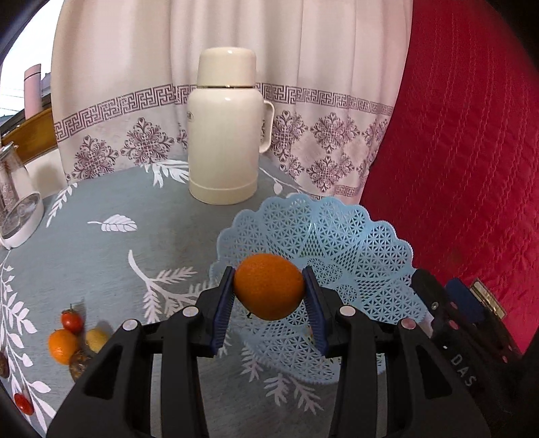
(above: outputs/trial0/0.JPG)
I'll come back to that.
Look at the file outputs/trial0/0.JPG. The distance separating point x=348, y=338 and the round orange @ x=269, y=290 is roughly five centimetres.
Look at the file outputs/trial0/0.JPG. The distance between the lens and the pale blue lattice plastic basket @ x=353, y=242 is twenty-five centimetres.
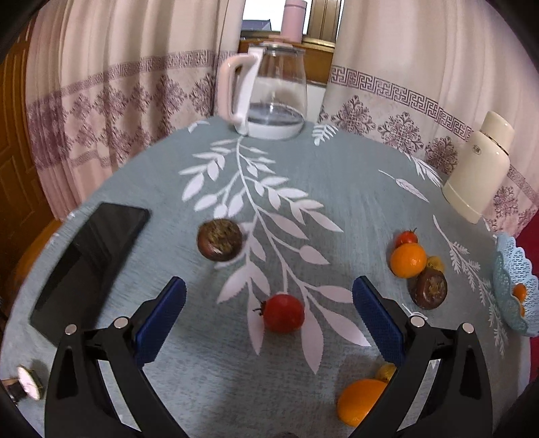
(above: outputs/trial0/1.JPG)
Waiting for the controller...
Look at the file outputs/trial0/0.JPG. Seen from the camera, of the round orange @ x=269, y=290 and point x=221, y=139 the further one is point x=221, y=139.
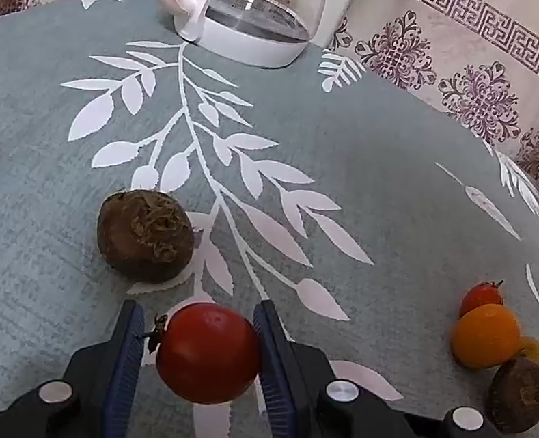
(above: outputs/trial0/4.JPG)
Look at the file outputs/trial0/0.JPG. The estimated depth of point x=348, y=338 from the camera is six centimetres.
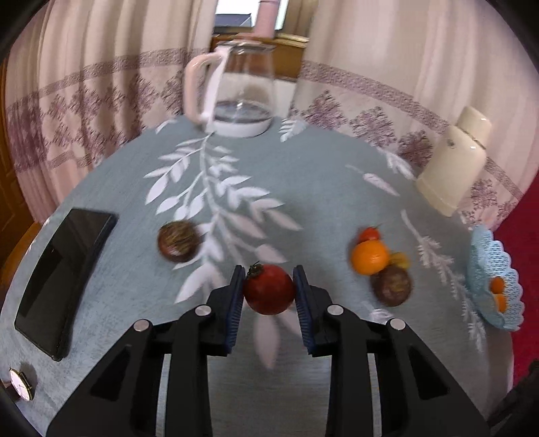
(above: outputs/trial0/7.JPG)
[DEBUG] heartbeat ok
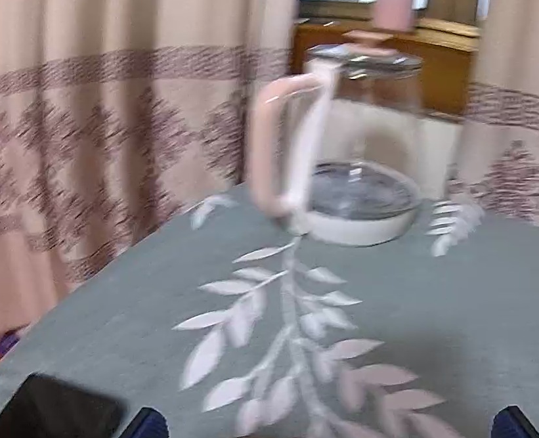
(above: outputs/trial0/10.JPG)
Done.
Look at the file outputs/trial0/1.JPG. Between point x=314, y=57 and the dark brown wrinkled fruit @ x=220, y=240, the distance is fifty-six centimetres.
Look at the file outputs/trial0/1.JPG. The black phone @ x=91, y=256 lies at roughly fourteen centimetres from the camera.
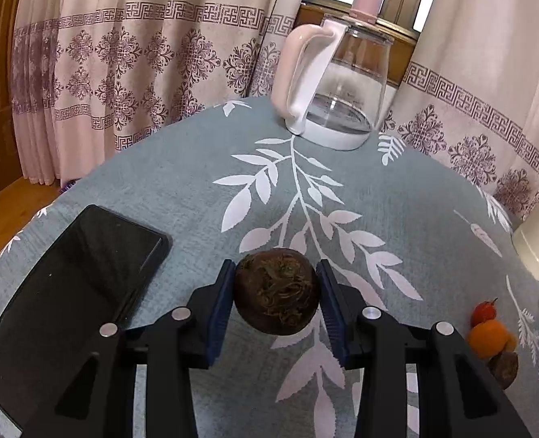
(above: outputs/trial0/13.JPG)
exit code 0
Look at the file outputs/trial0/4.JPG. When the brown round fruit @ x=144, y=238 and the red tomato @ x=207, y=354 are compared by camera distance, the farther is the brown round fruit.
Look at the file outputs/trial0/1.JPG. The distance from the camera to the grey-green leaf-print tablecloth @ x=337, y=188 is twenty-seven centimetres.
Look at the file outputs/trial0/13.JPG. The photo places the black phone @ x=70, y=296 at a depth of eleven centimetres.
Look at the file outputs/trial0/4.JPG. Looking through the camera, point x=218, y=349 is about ten centimetres away.
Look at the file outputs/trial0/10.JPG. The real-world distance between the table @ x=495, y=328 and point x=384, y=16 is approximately forty-seven centimetres.
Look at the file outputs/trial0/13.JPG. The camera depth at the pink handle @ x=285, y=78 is twenty-six centimetres.
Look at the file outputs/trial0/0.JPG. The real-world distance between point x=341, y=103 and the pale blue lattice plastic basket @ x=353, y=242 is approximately fifty-six centimetres.
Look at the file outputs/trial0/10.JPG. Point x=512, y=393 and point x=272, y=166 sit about twenty-seven centimetres from each other.
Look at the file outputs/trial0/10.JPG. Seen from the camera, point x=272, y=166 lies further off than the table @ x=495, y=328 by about eight centimetres.
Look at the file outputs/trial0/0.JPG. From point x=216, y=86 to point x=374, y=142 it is eighty-seven centimetres.
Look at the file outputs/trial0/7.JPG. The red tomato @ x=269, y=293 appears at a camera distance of ten centimetres.
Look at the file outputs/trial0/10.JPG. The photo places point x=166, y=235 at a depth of thirty-eight centimetres.
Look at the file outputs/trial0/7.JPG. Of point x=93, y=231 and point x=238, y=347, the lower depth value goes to point x=238, y=347.
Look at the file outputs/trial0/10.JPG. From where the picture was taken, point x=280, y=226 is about forty-two centimetres away.
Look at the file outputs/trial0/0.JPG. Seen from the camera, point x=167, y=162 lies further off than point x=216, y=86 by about eighteen centimetres.
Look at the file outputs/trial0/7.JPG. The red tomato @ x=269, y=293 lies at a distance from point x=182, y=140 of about thirty-two centimetres.
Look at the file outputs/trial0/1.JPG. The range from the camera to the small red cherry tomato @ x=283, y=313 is twelve centimetres.
